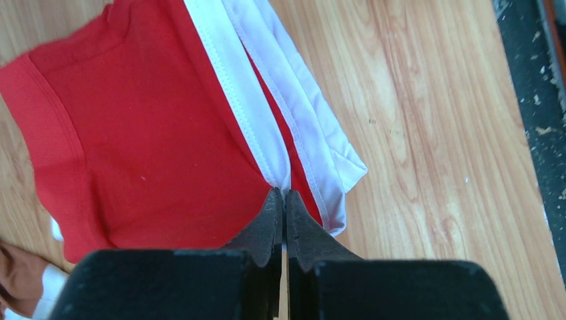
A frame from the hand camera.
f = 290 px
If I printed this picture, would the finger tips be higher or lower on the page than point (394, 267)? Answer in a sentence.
In the picture, the finger tips appear higher than point (394, 267).
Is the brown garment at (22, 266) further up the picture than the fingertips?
No.
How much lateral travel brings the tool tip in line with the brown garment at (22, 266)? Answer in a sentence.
I need to move sideways to line up with the brown garment at (22, 266), and the move is 214 mm to the left.
